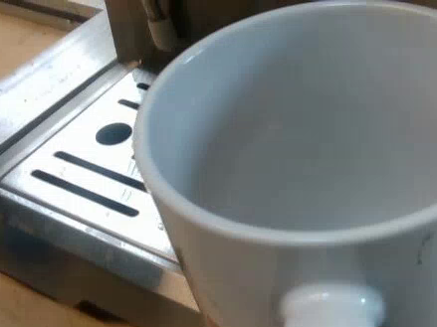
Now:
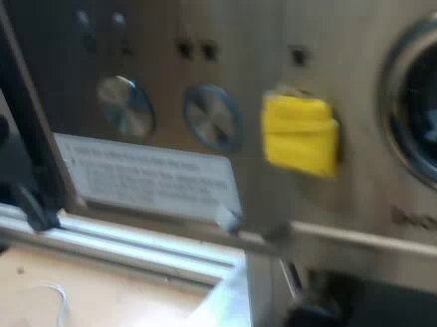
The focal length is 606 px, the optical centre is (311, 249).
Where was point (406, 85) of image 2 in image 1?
out of view
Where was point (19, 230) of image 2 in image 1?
out of view
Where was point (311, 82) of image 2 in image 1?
out of view
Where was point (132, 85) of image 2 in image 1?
out of view
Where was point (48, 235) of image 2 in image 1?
out of view
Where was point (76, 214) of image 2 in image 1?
out of view
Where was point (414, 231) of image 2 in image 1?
out of view
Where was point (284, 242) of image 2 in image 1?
out of view
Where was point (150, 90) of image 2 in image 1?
out of view
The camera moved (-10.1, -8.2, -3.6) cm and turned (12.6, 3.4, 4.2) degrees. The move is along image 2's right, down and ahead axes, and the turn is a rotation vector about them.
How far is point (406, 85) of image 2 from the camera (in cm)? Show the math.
In image 1: out of view, so can't triangulate
Estimated depth: about 14.9 cm
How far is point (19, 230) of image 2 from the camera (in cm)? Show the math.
In image 1: out of view, so can't triangulate
Estimated depth: about 62.1 cm
